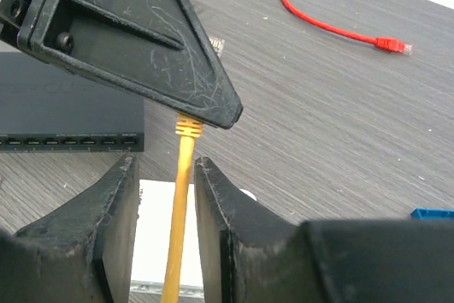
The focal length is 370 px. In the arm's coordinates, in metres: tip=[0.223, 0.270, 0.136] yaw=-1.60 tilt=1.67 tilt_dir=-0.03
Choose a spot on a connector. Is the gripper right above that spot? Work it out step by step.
Connector: pixel (389, 44)
Where the gripper would land: (156, 269)
Offset right in the image ≈ 0.258 m
Offset up in the image ≈ 0.261 m
Image right, in the arm's axes = (cos(yaw), sin(yaw)) = (cos(-1.60), sin(-1.60)) = (-0.029, -1.000)
Image up, in the arm's axes = (-sin(yaw), cos(yaw)) = (1.000, -0.029)
Move = offset right · image right + offset up · image up = 0.258 · (-0.029, -1.000) + 0.261 · (1.000, -0.029) = (0.254, -0.266) m
New position = tip + move = (0.223, 0.270) + (0.254, -0.266) = (0.477, 0.004) m
Length of the move = √(0.254² + (-0.266)²) = 0.368 m
Lined up (within 0.02 m)? 0.368 ≥ 0.02, so no
